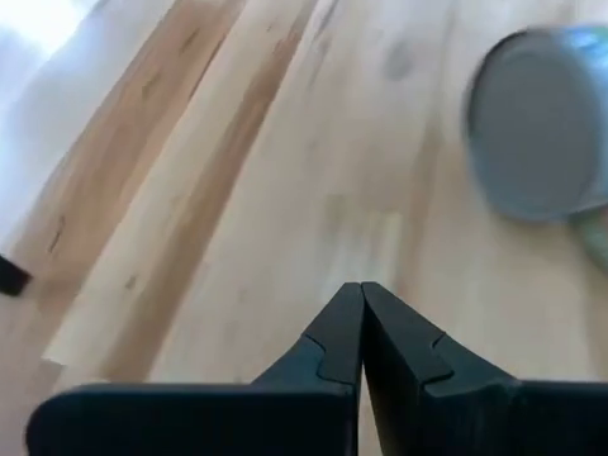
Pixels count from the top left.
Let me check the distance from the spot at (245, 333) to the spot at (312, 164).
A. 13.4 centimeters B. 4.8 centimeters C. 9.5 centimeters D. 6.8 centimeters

C.

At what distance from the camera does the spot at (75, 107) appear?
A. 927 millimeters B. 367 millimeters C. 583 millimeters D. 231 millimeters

D.

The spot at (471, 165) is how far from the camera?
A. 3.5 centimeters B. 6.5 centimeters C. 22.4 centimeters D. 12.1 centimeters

C.

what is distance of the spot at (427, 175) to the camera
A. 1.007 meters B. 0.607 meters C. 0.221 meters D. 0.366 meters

C.

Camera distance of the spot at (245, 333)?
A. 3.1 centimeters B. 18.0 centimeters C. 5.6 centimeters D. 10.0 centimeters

B.

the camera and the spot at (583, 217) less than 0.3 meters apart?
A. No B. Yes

B.

